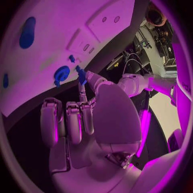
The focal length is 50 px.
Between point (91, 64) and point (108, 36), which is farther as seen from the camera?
point (91, 64)

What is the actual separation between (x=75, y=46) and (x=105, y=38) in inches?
4.87

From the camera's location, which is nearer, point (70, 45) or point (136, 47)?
point (70, 45)

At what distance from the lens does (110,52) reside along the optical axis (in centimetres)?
30.4

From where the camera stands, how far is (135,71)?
1.135 m

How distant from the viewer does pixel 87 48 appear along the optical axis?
0.149 meters

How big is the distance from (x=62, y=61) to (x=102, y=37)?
14.7 centimetres

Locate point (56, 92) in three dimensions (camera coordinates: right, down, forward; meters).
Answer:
(-0.224, -0.018, 0.275)

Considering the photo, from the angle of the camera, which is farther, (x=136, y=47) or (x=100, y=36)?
(x=136, y=47)

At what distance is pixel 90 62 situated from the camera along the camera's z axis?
0.916ft

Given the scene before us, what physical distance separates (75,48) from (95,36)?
68 millimetres

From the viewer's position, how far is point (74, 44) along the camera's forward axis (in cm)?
10.6

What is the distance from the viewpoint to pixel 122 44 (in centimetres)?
29.0

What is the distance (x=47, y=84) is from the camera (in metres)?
0.154

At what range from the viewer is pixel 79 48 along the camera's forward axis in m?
0.130

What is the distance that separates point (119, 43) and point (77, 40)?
30.8 cm

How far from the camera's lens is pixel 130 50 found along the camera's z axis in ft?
1.457

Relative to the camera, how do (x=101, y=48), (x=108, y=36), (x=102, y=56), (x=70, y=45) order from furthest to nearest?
1. (x=102, y=56)
2. (x=101, y=48)
3. (x=108, y=36)
4. (x=70, y=45)

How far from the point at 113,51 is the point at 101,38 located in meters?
0.235

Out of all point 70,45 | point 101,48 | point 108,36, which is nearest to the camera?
point 70,45

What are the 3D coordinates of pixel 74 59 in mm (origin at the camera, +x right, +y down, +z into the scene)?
(-63, -93, 147)

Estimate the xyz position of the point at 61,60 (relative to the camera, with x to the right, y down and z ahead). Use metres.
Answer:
(-0.095, -0.081, 0.126)

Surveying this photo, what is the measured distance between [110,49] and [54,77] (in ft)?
1.044
